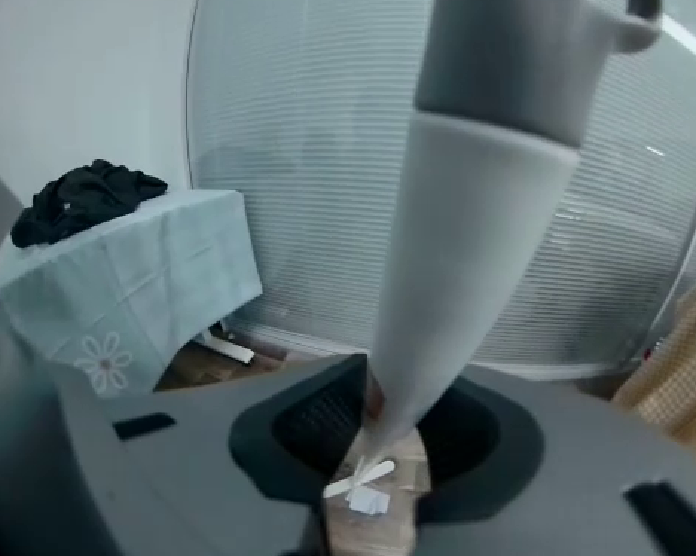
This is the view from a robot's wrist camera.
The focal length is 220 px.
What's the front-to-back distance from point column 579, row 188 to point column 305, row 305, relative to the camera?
22.3 inches
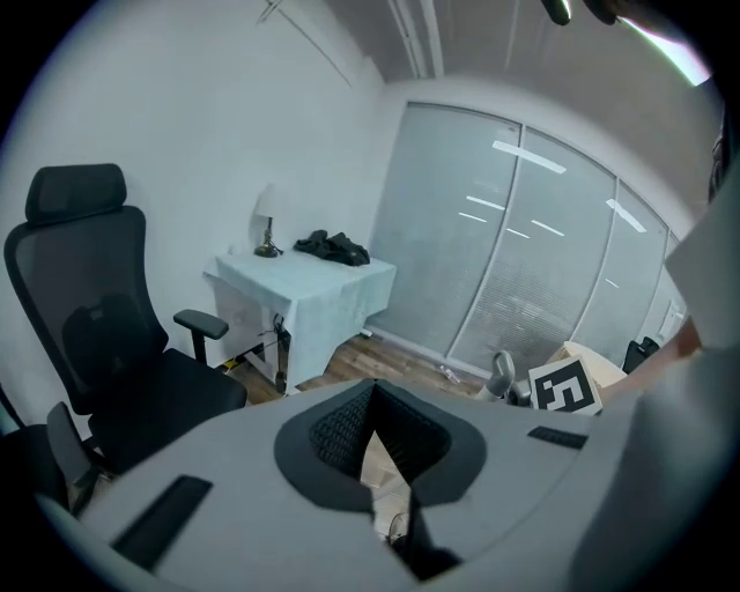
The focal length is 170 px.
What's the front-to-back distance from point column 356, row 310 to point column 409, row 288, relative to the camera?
23.2 inches
